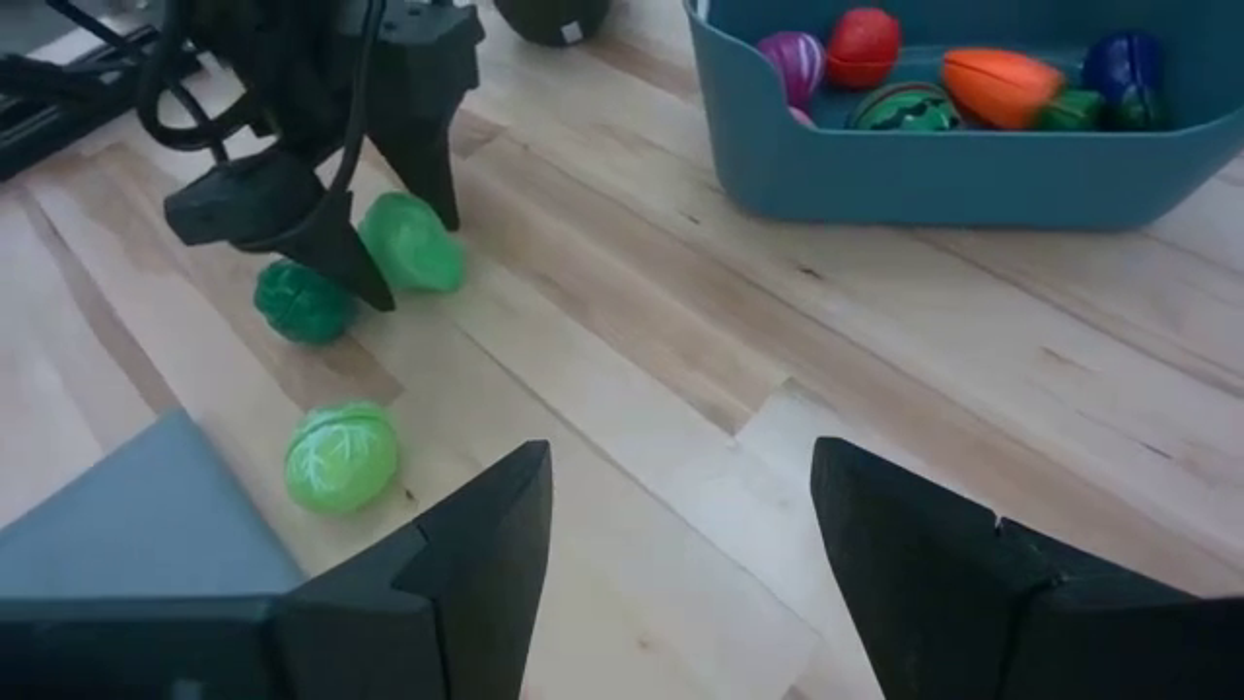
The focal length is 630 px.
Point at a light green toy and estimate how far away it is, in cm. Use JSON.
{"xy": [343, 446], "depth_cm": 27.1}
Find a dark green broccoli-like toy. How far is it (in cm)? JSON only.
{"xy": [304, 304], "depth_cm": 32.7}
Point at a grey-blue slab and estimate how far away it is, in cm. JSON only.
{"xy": [152, 527], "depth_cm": 28.9}
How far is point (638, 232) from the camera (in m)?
0.370
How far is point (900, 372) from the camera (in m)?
0.302
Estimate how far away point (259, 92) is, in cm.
27.7
